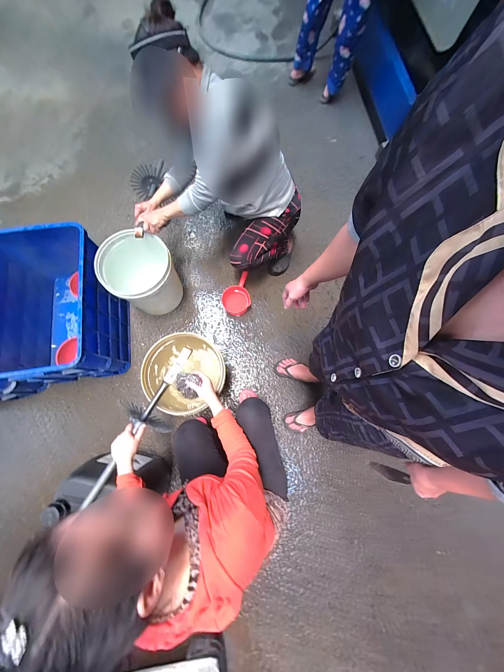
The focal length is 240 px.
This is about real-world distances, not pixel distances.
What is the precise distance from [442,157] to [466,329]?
142 mm

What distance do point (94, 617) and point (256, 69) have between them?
2.878 meters

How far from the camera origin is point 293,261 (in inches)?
56.73

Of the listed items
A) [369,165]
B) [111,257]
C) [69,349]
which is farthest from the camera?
[369,165]

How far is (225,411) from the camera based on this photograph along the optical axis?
2.543 feet

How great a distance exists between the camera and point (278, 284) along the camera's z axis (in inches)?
55.22

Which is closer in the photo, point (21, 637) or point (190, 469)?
point (21, 637)

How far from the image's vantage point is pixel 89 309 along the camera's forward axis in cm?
98.7

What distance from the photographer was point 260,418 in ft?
2.619

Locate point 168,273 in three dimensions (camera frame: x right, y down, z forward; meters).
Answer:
(-0.371, -0.277, 1.060)

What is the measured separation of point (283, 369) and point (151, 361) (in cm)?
63.5

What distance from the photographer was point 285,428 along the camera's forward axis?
1203mm

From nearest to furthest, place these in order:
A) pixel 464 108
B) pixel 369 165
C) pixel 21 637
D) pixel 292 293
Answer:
pixel 464 108, pixel 21 637, pixel 292 293, pixel 369 165

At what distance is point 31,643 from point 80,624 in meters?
0.042

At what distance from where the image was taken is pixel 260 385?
124.6 cm

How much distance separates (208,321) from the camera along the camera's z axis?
1.326 m

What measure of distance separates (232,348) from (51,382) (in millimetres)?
928

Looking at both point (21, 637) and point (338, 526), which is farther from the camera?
point (338, 526)

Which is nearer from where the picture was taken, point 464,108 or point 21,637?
point 464,108

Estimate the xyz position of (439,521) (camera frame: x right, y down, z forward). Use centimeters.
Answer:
(89.5, 88.7, 114.0)

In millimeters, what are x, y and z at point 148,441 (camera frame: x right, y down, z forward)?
(-505, 517, 1168)

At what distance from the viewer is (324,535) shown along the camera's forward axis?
3.604 ft

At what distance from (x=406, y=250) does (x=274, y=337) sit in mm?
1105
